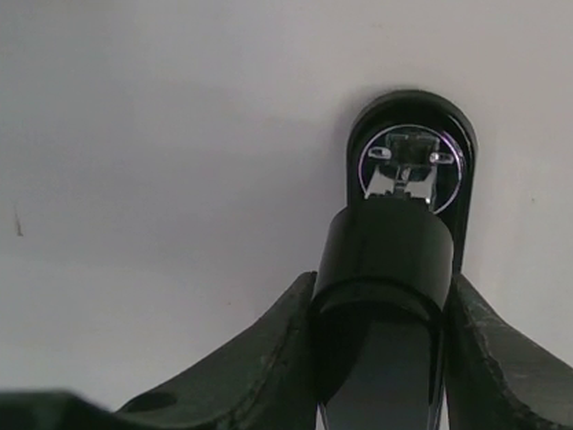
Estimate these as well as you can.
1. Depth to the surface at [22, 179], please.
~22.7 cm
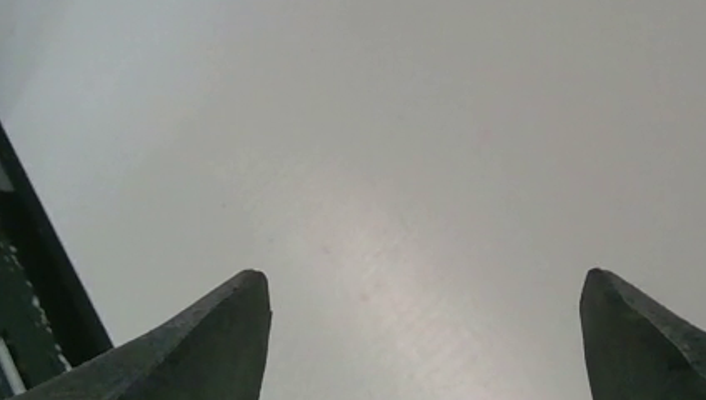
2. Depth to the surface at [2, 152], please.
~51.8 cm
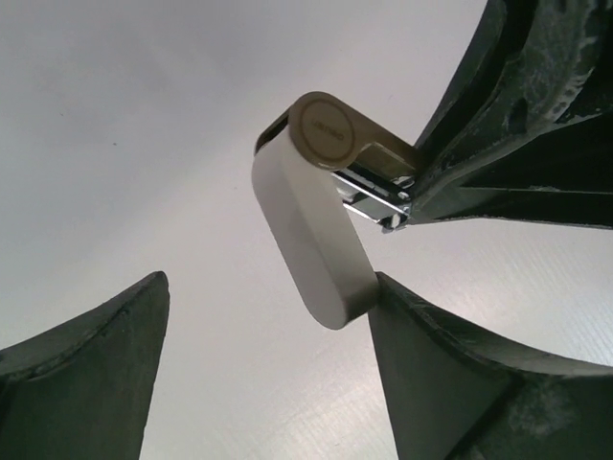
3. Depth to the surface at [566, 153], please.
~11.8 cm
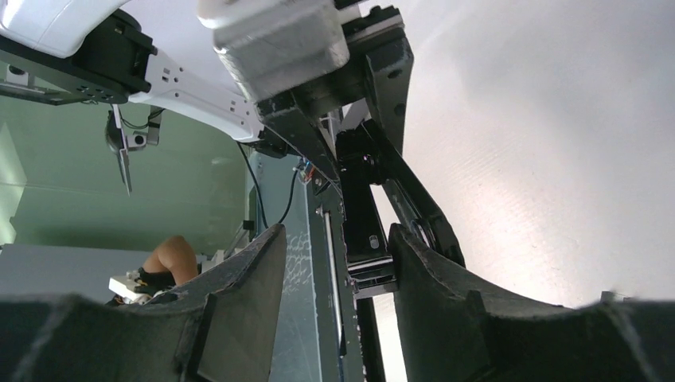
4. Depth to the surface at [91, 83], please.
~34.8 cm
